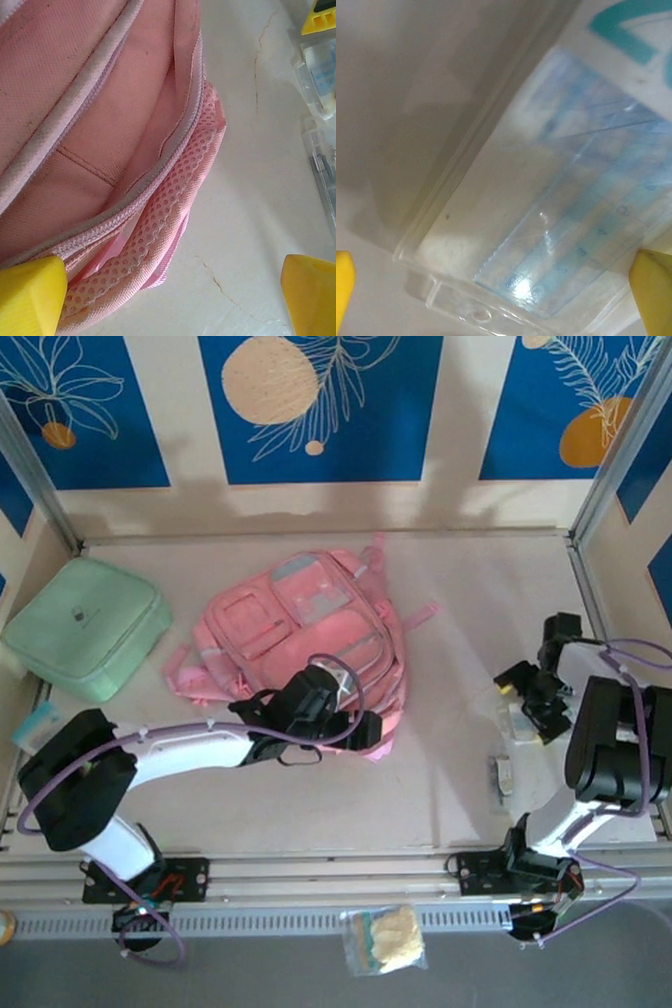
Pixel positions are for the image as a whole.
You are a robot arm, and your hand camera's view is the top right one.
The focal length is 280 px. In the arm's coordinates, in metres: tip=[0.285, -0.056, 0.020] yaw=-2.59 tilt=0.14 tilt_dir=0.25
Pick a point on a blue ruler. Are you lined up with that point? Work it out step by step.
Blue ruler: at (594, 210)
Going straight down, the gripper lands at: (492, 256)
Gap right in the picture ≈ 0.031 m
Gap up in the picture ≈ 0.022 m
Picture right, in the arm's axes = (cos(yaw), sin(yaw)) = (cos(-2.59), sin(-2.59)) = (-0.852, -0.524)
Picture up, in the arm's axes = (-sin(yaw), cos(yaw)) = (0.524, -0.852)
Move = gap right × picture right + gap up × picture up = 0.031 × (-0.852, -0.524) + 0.022 × (0.524, -0.852) = (-0.015, -0.035) m
New position = tip + move = (0.285, -0.056) + (-0.015, -0.035) = (0.270, -0.091) m
Length of the move = √((-0.015)² + (-0.035)²) = 0.038 m
Lined up (within 0.02 m)? 0.038 ≥ 0.02, so no
